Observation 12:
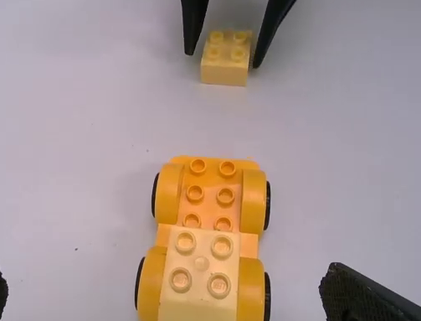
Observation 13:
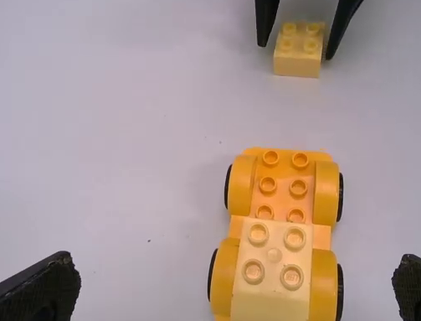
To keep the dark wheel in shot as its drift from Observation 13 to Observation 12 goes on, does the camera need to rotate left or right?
Left.
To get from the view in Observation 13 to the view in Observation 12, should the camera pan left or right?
Right.
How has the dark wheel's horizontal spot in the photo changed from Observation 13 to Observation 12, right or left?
Left.
